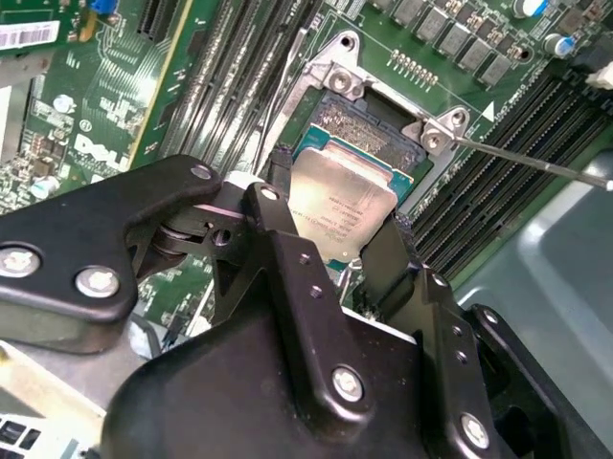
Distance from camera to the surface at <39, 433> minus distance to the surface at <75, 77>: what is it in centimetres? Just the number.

5

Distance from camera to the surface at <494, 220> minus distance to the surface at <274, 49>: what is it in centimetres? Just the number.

3

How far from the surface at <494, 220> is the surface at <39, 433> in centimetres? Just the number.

27

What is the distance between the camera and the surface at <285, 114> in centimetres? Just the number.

16

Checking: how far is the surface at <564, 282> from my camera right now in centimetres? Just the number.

16

